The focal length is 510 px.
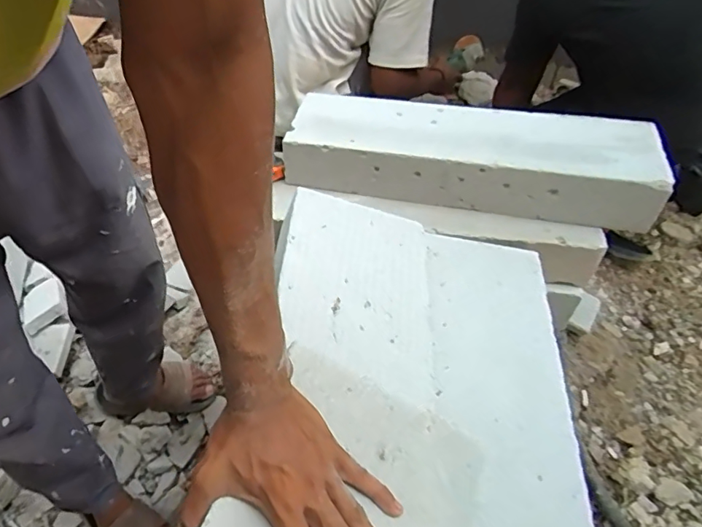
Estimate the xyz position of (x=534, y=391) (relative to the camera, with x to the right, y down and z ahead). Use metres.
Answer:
(0.224, 0.160, 0.696)

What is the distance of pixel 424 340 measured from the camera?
26.12 inches

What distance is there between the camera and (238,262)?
0.313 metres

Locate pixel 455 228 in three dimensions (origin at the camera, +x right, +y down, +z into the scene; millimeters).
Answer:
(163, -59, 869)

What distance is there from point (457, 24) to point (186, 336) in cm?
122.1

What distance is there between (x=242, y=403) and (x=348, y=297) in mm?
298

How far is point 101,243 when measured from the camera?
581mm

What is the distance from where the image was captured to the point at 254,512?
37.3cm

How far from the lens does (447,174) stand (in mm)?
849

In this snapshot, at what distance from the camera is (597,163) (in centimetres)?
88.0

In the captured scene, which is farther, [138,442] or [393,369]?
[138,442]

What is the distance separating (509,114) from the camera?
0.950 meters

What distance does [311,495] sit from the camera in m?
0.373

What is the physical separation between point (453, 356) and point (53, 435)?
0.580 meters

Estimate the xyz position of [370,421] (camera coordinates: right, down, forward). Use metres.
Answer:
(0.013, 0.135, 0.451)

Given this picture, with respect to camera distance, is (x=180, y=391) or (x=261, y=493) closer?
(x=261, y=493)

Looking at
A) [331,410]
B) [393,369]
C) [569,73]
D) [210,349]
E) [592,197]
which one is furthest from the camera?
[569,73]

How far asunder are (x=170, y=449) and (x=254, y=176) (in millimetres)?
934

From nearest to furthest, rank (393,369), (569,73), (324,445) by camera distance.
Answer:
(324,445), (393,369), (569,73)

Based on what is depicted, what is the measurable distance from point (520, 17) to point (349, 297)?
88.6 centimetres

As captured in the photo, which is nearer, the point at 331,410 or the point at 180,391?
the point at 331,410

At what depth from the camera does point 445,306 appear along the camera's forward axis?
757mm

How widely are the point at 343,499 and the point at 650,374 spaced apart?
3.479 feet
